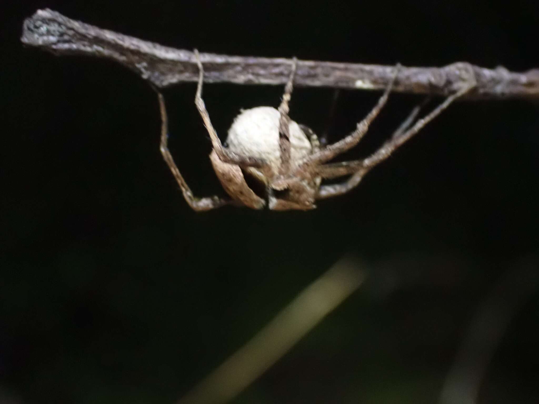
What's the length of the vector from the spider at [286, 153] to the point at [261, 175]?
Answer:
A string stretched from the spider at [286, 153] to the point at [261, 175] would measure 0.8 cm.
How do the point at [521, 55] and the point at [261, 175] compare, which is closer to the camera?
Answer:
Looking at the point at [521, 55] and the point at [261, 175], what sits nearer the lens is the point at [261, 175].
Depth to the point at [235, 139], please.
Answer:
In this image, the depth of the point at [235, 139] is roughly 11.5 cm.
